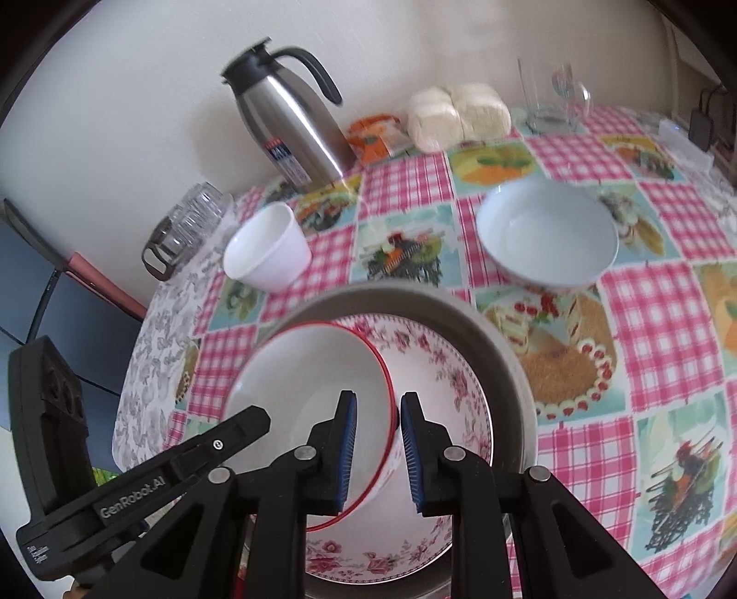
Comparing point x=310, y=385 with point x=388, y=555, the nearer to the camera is point x=388, y=555.
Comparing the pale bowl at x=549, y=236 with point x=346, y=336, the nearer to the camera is point x=346, y=336.
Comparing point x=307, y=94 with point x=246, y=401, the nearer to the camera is point x=246, y=401.
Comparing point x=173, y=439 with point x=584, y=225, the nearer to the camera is point x=584, y=225.
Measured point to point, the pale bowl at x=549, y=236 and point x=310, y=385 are 217 mm apart.
